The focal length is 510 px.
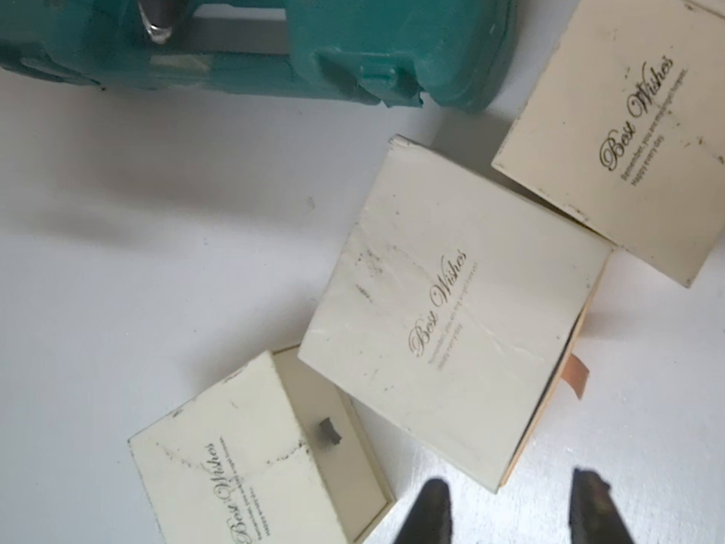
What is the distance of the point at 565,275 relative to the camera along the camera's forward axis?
158mm

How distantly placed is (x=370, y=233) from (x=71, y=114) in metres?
0.193

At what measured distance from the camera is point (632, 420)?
0.179 metres

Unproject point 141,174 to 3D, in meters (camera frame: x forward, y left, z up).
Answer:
(0.280, 0.102, 0.046)

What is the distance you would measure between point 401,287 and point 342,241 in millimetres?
53

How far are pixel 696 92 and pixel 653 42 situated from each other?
0.021 meters

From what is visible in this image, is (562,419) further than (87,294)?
No

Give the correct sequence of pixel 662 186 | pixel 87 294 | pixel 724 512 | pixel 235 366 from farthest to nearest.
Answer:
pixel 87 294
pixel 235 366
pixel 724 512
pixel 662 186

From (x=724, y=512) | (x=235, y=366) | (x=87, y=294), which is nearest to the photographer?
(x=724, y=512)

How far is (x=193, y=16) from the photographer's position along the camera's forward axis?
26.5 centimetres

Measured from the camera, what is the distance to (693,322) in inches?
6.59

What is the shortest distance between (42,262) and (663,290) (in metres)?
0.303

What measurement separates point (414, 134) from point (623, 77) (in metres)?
0.091

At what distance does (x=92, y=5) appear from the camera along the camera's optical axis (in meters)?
0.236

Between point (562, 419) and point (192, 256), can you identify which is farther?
point (192, 256)

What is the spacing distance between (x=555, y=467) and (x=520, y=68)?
0.493ft

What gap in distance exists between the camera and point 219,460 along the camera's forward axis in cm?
22.3

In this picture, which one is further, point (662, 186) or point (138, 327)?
point (138, 327)

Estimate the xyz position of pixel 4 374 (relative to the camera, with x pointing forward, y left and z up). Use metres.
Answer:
(0.321, 0.175, -0.046)

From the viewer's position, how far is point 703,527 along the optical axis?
0.169 m

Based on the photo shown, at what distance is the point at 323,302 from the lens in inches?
7.89

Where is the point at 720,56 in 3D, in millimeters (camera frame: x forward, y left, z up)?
(132, -111, 63)

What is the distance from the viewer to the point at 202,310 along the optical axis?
26.6 cm
